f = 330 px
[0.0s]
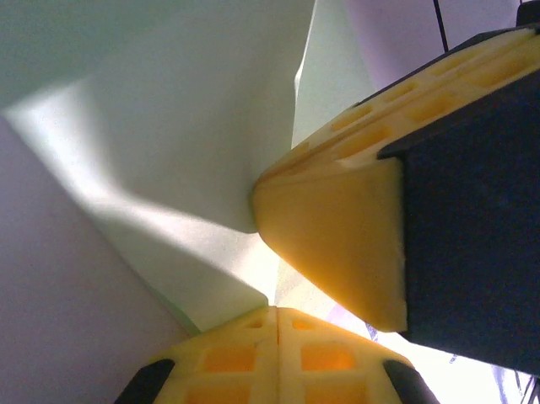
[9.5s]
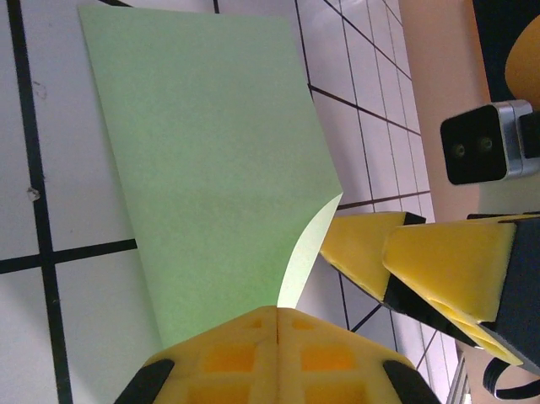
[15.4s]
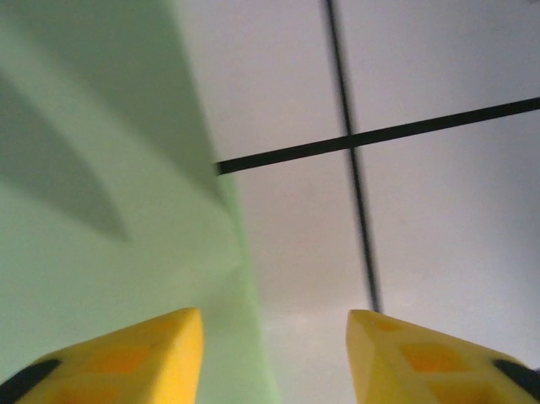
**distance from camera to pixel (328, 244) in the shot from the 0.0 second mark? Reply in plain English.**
Its depth is about 6.3 cm.

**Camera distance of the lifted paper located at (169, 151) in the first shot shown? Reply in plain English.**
Looks like 7.7 cm.

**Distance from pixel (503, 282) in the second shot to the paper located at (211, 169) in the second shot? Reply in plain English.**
My estimate is 11.4 cm.

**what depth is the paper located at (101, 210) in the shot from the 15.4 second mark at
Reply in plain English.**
Somewhere near 10.4 cm.

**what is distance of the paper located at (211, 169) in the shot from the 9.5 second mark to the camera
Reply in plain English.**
The camera is 14.4 cm from the paper located at (211, 169) in the shot from the 9.5 second mark.

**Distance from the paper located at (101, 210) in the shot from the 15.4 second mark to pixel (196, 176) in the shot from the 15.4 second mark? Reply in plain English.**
3.1 cm

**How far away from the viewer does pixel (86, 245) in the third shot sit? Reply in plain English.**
About 10.5 cm.

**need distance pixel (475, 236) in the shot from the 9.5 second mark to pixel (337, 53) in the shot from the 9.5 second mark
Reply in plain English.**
It's about 27.1 cm.

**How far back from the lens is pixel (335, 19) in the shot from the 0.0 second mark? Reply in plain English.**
Somewhere near 10.6 cm.

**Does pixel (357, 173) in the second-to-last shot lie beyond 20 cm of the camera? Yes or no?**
yes

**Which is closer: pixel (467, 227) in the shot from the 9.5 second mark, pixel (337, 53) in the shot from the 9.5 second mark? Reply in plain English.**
Pixel (467, 227) in the shot from the 9.5 second mark, by the look of it.

